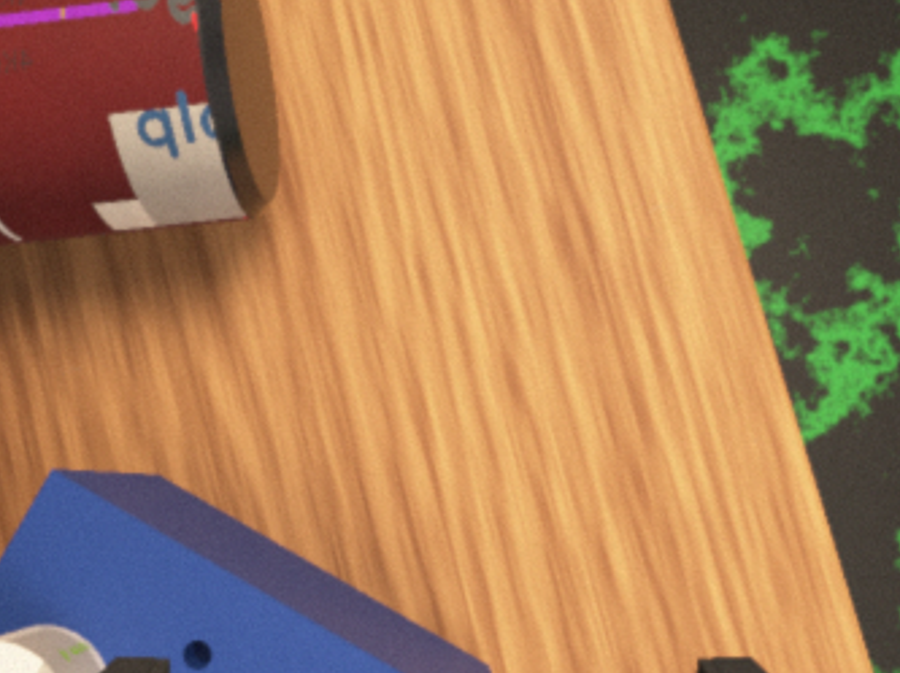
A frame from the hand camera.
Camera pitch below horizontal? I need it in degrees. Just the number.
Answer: 81
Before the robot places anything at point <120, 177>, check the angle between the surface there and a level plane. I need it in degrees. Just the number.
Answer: 56
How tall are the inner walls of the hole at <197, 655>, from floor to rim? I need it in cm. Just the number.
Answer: 0.9
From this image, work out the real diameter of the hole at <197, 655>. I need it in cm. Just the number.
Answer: 0.6
